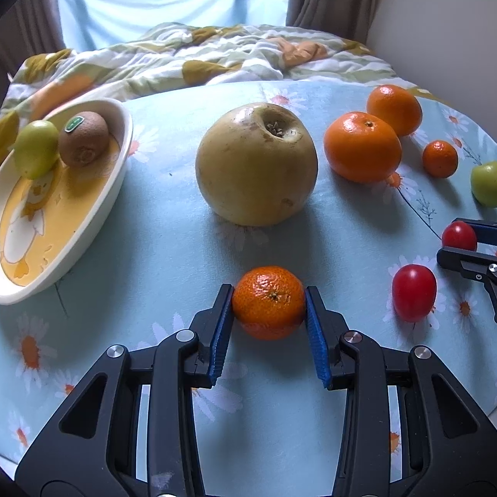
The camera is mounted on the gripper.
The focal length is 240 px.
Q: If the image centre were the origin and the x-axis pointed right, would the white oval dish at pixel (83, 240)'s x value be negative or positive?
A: negative
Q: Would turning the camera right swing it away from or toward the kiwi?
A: away from
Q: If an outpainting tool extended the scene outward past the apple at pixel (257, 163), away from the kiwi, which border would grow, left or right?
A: right
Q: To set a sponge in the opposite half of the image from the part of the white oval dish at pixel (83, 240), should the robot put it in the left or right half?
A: right
